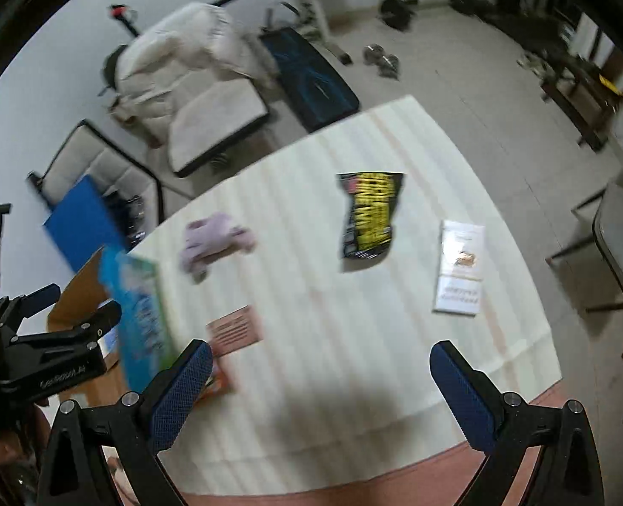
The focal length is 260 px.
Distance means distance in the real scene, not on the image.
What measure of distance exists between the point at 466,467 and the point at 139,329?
1.470ft

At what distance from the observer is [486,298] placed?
246 mm

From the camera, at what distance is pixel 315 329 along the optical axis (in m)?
0.289

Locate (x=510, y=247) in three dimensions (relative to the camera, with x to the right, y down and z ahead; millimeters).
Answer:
(241, -10, 250)

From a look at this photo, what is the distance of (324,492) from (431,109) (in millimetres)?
1465

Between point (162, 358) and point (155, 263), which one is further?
point (155, 263)

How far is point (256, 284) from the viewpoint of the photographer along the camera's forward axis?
1.048 ft

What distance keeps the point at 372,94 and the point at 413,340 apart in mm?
1335

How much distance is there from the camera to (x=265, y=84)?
3.170 ft

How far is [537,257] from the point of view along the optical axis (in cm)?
80.9

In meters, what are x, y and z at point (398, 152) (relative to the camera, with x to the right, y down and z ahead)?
(0.113, -0.133, 0.312)

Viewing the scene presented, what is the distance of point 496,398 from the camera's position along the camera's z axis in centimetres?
5.7

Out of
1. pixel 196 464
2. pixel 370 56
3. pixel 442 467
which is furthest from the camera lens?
pixel 370 56

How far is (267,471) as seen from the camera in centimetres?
25.6

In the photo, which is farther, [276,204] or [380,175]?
[276,204]

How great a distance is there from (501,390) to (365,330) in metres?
0.187

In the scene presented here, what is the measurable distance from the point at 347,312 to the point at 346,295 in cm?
1.9

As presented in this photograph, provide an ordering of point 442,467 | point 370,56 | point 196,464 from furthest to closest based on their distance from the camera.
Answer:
point 370,56 > point 196,464 > point 442,467

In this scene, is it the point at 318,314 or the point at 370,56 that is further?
the point at 370,56

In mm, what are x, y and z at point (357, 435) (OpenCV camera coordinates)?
(52, 211, 246)

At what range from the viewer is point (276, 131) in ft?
4.136

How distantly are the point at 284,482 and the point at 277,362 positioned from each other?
0.179m

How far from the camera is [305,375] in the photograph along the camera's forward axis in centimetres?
27.9
